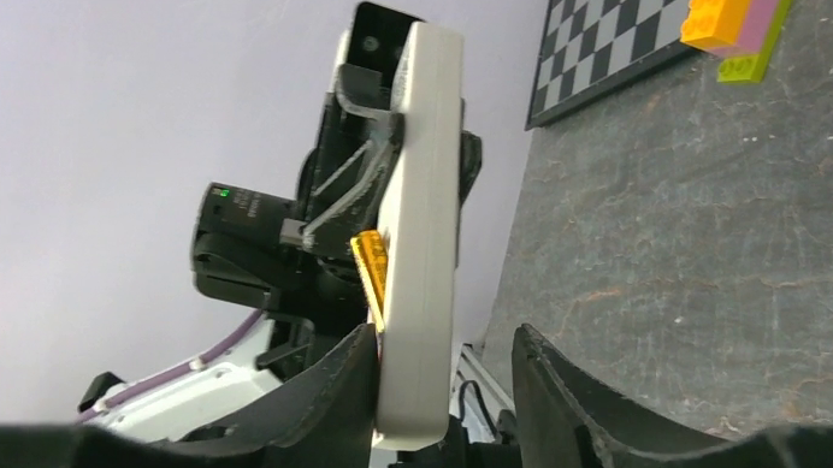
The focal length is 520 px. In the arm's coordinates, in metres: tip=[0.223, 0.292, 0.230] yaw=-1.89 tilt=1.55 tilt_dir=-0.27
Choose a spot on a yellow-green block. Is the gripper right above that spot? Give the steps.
Yellow-green block: pixel (742, 69)
Where the gripper would land: (445, 333)
Error right in the image ≈ 0.001 m
Error up in the image ≈ 0.238 m
Image right, in the arm's axes = (cos(yaw), sin(yaw)) = (cos(-1.89), sin(-1.89)) = (-0.314, -0.949)
Image up, in the arm's axes = (-sin(yaw), cos(yaw)) = (0.949, -0.314)
Move = error right * image right + error up * image up = 0.001 * (-0.314, -0.949) + 0.238 * (0.949, -0.314) = (0.226, -0.076) m
Goal = tip + move = (0.223, 0.292) + (0.226, -0.076) = (0.449, 0.216) m
Distance to move = sqrt(0.226^2 + (-0.076)^2) = 0.238 m
Lined up (within 0.02 m)? 0.238 >= 0.02, so no
